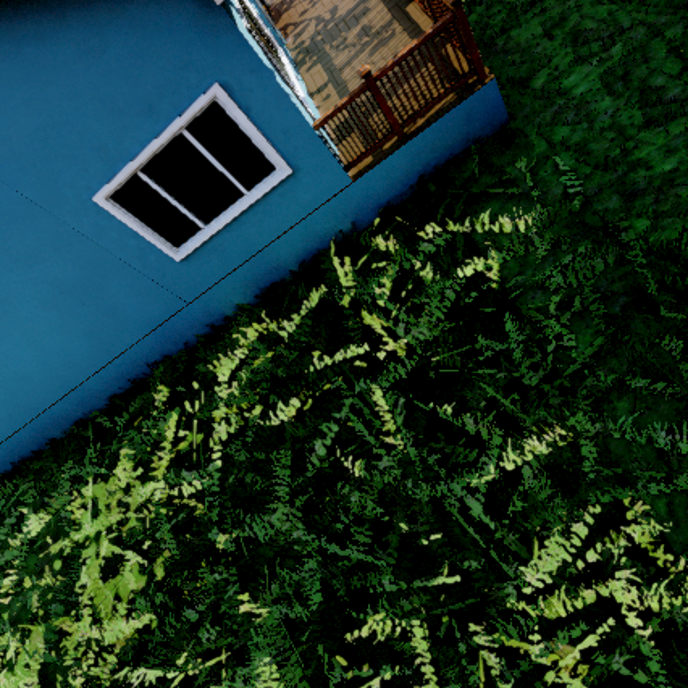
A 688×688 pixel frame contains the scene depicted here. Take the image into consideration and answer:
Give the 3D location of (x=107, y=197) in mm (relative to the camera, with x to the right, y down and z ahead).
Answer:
(-2855, -1740, 6110)

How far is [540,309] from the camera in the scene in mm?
5778

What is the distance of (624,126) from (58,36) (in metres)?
5.96

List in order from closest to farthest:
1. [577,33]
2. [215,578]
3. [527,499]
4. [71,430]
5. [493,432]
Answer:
1. [527,499]
2. [493,432]
3. [215,578]
4. [577,33]
5. [71,430]

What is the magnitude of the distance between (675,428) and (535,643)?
227 centimetres

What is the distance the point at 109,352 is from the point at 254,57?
4957 millimetres

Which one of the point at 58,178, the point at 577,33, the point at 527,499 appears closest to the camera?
the point at 527,499

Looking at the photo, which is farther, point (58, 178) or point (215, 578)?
point (215, 578)

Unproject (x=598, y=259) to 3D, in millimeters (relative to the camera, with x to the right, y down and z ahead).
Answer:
(2558, -836, 5590)

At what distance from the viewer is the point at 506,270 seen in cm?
619

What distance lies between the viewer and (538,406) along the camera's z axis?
5634 millimetres

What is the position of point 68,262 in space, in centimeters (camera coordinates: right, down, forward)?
(-364, -106, 660)

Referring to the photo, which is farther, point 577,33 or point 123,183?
point 577,33

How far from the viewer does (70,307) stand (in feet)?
23.5

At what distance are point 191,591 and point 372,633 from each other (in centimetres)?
263

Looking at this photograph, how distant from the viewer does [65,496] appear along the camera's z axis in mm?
8420

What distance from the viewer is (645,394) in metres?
4.93

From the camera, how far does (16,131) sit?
17.2 ft

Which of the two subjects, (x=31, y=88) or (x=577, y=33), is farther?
(x=577, y=33)

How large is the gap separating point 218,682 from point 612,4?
9732 millimetres

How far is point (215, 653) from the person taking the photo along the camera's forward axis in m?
6.06

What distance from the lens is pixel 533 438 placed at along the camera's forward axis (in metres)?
5.07

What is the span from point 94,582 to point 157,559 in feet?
4.44
